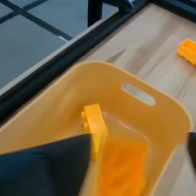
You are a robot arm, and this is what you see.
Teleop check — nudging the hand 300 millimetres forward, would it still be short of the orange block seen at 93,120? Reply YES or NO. NO.
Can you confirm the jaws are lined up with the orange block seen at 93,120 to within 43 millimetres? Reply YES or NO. NO.
